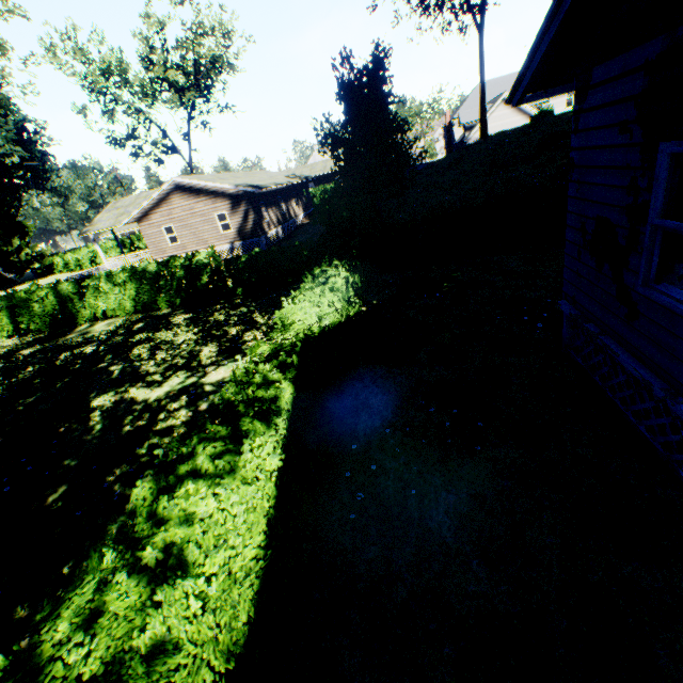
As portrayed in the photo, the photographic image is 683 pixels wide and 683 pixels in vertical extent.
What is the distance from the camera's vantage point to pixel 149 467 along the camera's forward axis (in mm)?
6320

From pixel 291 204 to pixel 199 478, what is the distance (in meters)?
37.2

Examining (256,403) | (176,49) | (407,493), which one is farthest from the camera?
(176,49)

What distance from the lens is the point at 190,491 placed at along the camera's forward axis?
3100mm

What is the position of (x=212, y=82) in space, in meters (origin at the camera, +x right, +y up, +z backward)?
(-15.30, 30.79, -40.62)

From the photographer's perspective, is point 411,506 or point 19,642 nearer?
point 19,642

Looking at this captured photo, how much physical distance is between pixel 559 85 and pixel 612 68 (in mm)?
2007

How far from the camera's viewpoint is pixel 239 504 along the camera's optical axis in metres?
3.08

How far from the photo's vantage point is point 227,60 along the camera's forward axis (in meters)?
41.9

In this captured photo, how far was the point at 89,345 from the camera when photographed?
14.7m

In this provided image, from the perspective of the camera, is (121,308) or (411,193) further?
(411,193)

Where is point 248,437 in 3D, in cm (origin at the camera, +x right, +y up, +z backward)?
(-106, -108, -386)

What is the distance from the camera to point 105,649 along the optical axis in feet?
7.32

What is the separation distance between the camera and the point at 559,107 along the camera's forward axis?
52250 millimetres

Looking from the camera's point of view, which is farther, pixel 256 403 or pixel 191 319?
pixel 191 319

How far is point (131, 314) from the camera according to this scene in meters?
17.5

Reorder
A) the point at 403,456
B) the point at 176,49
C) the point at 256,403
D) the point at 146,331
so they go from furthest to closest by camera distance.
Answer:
the point at 176,49 → the point at 146,331 → the point at 403,456 → the point at 256,403

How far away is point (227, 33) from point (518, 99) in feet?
158

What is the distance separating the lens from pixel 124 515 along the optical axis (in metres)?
5.43

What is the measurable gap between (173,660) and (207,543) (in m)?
0.65

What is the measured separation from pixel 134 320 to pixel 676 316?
62.2ft

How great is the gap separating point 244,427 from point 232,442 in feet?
0.96

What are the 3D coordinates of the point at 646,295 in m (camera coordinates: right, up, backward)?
(3.59, 0.55, -4.02)
